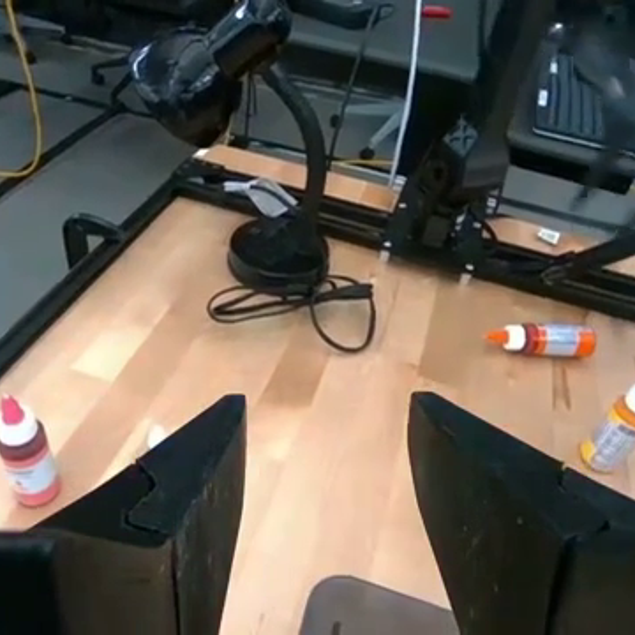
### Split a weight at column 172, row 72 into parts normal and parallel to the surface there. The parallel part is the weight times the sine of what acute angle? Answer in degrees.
Approximately 65°.

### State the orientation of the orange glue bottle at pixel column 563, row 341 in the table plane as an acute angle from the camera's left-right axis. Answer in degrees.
Approximately 4°.

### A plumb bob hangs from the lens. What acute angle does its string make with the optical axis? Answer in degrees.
Approximately 48°.

